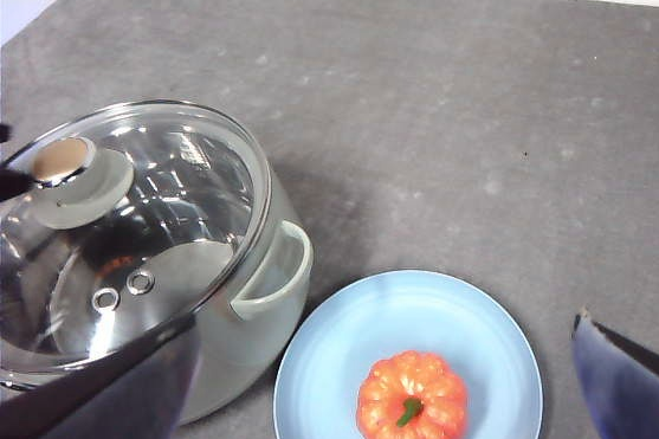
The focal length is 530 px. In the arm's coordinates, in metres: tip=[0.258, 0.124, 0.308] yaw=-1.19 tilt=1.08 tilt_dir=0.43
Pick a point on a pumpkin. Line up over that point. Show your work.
Pumpkin: at (412, 408)
Where the gripper would land: below the picture
Error right in the picture: about -0.001 m
Error up in the picture: about 0.069 m
Picture right, in the arm's axes = (cos(yaw), sin(yaw)) = (cos(-1.19), sin(-1.19)) = (0.372, -0.928)
Picture up, in the arm's axes = (-sin(yaw), cos(yaw)) = (0.928, 0.372)
Move = error right * picture right + error up * picture up = -0.001 * (0.372, -0.928) + 0.069 * (0.928, 0.372) = (0.064, 0.027) m
Target = tip + move = (0.258, 0.124) + (0.064, 0.027) = (0.322, 0.151) m
Length of the move = sqrt(0.064^2 + 0.027^2) = 0.069 m
Lined up before the move (within 0.02 m)? 0.069 >= 0.02, so no
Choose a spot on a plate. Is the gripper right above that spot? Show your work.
Plate: at (472, 334)
Where the gripper would land: below the picture
Error right in the picture: about 0.048 m
Error up in the picture: about 0.149 m
Picture right, in the arm's axes = (cos(yaw), sin(yaw)) = (cos(-1.19), sin(-1.19)) = (0.372, -0.928)
Picture up, in the arm's axes = (-sin(yaw), cos(yaw)) = (0.928, 0.372)
Move = error right * picture right + error up * picture up = 0.048 * (0.372, -0.928) + 0.149 * (0.928, 0.372) = (0.156, 0.011) m
Target = tip + move = (0.258, 0.124) + (0.156, 0.011) = (0.414, 0.135) m
Length of the move = sqrt(0.156^2 + 0.011^2) = 0.156 m
Lined up (within 0.02 m)? 0.156 >= 0.02, so no
